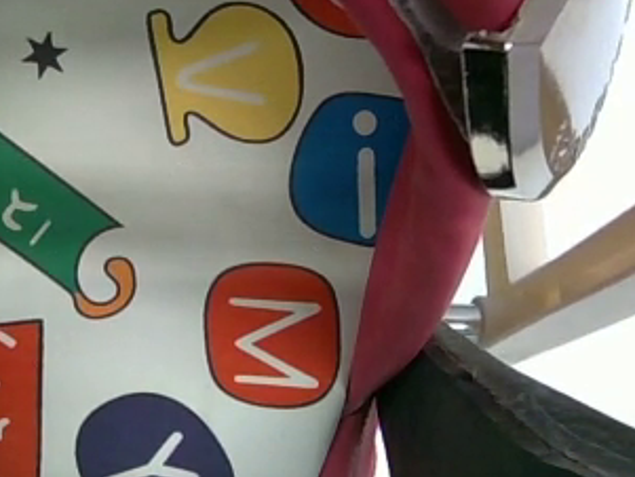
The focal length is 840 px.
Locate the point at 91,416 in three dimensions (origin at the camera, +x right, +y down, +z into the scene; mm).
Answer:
(-32, 26, 117)

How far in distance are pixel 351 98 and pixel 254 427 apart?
48 millimetres

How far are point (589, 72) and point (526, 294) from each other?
10.3cm

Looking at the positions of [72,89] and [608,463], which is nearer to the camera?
[608,463]

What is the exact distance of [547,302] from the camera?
0.176 meters

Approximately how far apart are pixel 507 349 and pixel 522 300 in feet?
0.045

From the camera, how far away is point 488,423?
9.4cm

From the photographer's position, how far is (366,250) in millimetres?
114

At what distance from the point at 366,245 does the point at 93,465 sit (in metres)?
0.051

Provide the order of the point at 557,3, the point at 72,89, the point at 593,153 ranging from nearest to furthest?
the point at 557,3 → the point at 72,89 → the point at 593,153

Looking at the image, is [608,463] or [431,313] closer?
[608,463]

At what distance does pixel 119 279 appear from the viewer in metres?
0.112

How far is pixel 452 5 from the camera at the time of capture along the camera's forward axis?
7.8 centimetres

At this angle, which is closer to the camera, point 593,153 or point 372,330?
point 372,330

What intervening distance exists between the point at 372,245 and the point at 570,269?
0.069 meters

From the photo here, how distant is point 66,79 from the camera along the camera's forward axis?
0.105 metres

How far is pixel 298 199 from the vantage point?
112 millimetres

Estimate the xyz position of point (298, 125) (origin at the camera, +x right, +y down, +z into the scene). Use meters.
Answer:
(-0.003, -0.015, 0.110)

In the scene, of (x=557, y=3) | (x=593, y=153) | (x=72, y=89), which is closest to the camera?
(x=557, y=3)

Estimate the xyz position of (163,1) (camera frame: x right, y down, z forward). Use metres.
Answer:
(-0.020, -0.031, 0.105)

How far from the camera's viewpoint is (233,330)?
0.115 meters

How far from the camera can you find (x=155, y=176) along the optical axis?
10.9cm
